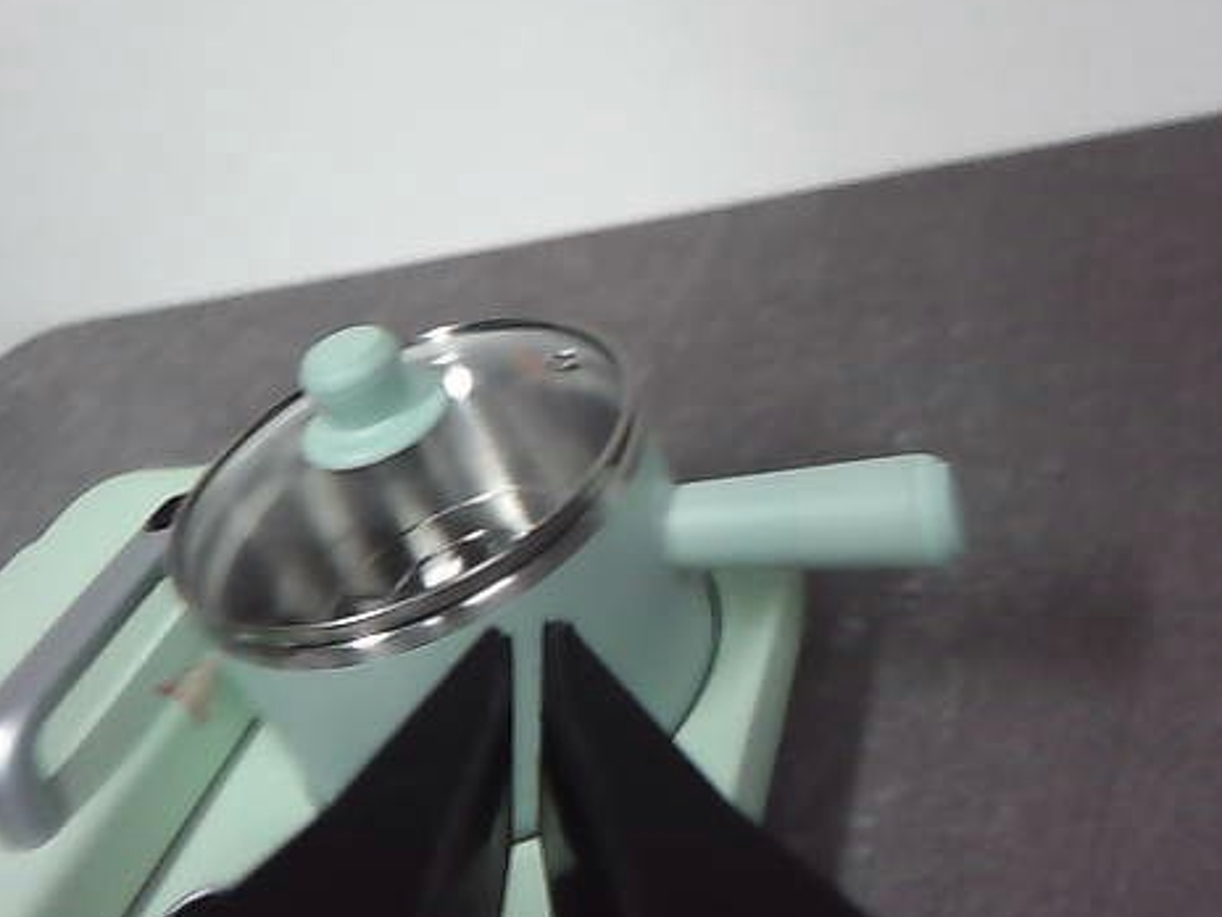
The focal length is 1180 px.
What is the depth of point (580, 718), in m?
0.099
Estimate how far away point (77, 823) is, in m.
0.374
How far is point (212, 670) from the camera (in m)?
0.423
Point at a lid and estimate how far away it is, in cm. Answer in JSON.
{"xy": [427, 470], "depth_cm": 36.8}
